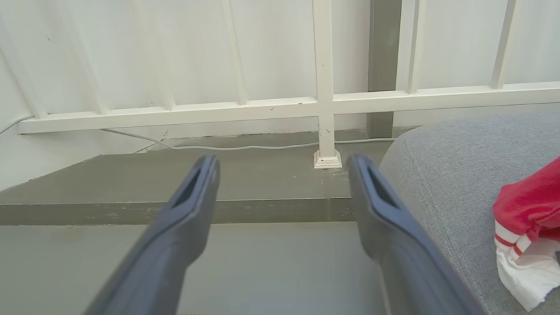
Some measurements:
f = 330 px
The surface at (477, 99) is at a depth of 72 cm.
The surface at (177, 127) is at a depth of 109 cm.
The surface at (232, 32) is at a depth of 70 cm.
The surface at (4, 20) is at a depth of 73 cm.
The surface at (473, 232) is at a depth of 31 cm.
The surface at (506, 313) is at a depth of 25 cm.
